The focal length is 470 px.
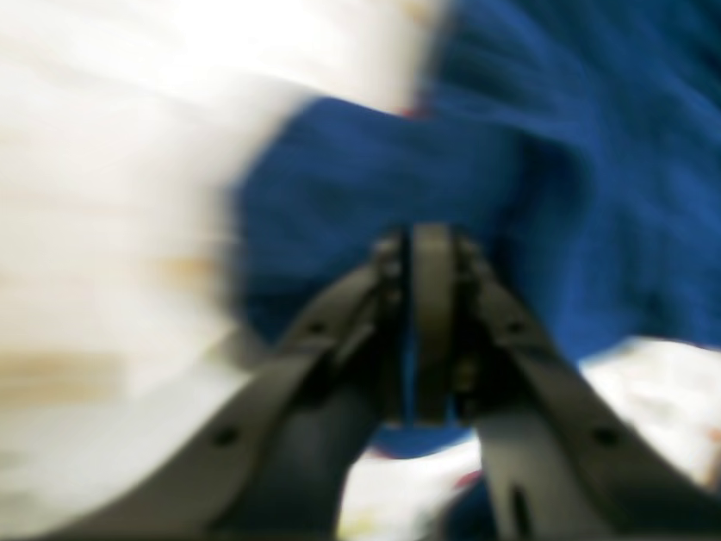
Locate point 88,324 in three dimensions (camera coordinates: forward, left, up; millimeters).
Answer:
(138, 73, -15)

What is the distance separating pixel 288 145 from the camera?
0.495 ft

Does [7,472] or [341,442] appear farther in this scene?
[7,472]

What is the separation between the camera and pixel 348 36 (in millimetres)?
161

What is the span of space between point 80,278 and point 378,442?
102mm

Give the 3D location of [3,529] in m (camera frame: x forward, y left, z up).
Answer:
(0.133, 0.093, -0.068)

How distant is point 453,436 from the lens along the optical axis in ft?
0.563

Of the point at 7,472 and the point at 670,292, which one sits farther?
the point at 670,292

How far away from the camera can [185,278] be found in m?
0.145

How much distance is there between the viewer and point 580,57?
0.196 metres

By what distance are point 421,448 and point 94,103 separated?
147 mm

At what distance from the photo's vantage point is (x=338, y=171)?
150 millimetres

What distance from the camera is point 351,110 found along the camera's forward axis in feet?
0.508

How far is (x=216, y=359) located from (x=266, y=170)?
60 millimetres

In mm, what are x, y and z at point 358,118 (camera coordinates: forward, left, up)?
(154, 0, 49)

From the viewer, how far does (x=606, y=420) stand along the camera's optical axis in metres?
0.061

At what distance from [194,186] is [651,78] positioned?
21.0cm

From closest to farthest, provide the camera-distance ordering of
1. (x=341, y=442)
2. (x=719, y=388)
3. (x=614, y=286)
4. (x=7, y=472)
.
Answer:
1. (x=341, y=442)
2. (x=7, y=472)
3. (x=614, y=286)
4. (x=719, y=388)

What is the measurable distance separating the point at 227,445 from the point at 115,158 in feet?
0.344

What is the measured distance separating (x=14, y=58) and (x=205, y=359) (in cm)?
9.2

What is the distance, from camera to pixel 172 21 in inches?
5.60

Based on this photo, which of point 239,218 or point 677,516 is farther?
point 239,218

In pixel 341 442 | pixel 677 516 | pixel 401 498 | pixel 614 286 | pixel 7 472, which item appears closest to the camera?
pixel 677 516
